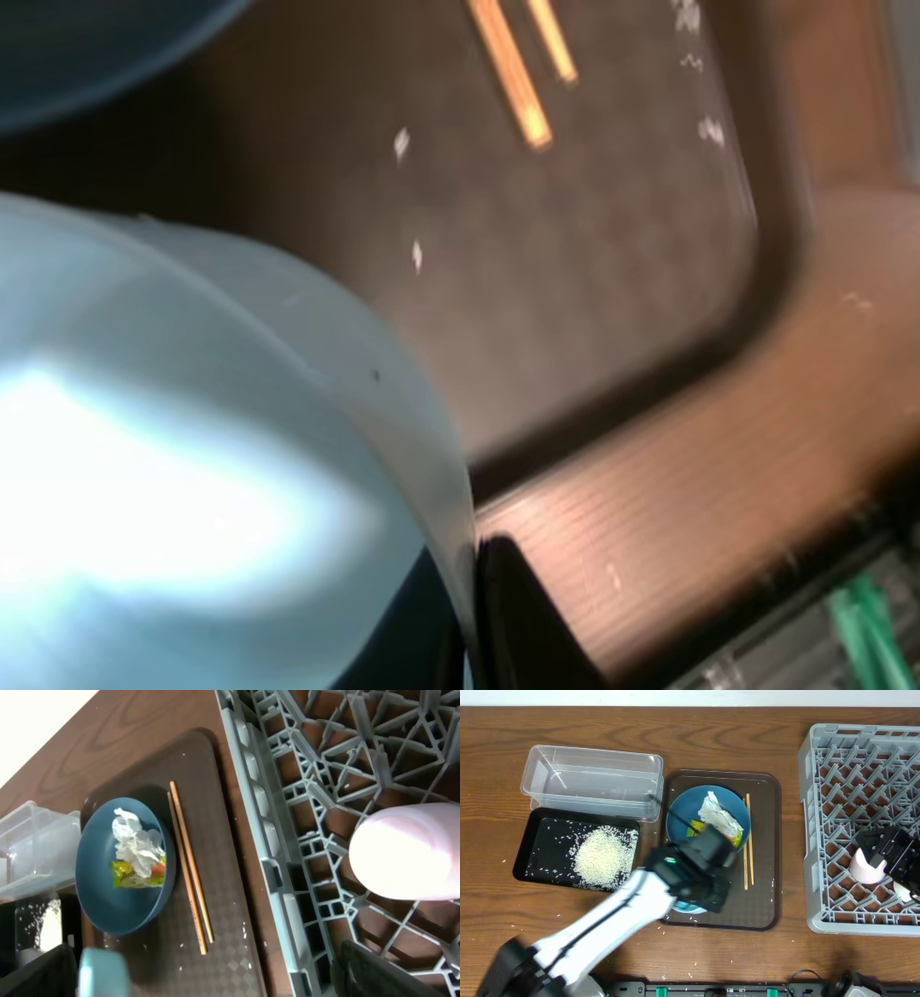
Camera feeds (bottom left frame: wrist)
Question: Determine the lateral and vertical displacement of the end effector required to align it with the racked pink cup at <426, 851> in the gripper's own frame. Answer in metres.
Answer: 0.126 right / 0.004 up

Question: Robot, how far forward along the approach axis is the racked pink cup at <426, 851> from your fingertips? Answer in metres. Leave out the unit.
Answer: 0.084

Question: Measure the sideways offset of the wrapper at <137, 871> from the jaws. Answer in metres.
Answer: 0.090 left

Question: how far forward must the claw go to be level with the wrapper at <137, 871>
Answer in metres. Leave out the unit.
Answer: 0.310

